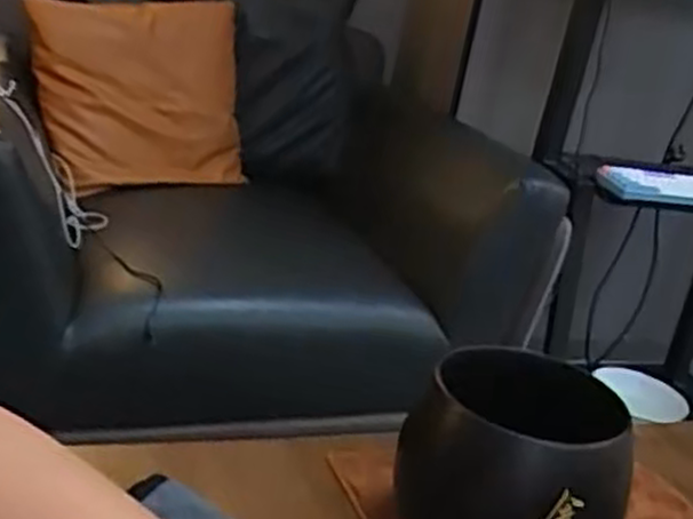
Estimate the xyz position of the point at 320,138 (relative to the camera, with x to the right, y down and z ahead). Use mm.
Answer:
(-57, -271, 1947)

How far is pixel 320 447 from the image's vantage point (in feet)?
2.264

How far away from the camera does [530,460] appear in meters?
0.514

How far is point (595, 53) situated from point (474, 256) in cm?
55.9

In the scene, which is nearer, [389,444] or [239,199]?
[389,444]

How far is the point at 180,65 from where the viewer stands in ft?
5.548

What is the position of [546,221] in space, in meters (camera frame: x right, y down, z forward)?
(0.338, -0.065, 1.458)

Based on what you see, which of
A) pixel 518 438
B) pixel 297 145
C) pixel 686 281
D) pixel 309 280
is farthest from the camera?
pixel 686 281

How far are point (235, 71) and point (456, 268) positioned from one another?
659 mm

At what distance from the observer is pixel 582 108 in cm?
181.4

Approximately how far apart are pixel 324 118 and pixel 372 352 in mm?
700

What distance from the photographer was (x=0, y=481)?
1.043 feet

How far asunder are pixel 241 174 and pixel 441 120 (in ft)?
1.407

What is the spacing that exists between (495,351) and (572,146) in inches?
49.53

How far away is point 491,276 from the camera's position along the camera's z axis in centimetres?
158.6

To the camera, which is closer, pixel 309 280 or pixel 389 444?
pixel 389 444

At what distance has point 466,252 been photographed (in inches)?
63.01

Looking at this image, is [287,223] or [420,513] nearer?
[420,513]

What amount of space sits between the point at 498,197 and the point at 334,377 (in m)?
0.431

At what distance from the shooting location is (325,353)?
136.5 centimetres

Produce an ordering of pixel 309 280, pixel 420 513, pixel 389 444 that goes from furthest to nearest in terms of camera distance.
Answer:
1. pixel 309 280
2. pixel 389 444
3. pixel 420 513

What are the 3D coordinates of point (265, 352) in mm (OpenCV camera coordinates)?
(-123, 142, 1349)

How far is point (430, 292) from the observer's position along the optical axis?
1675mm
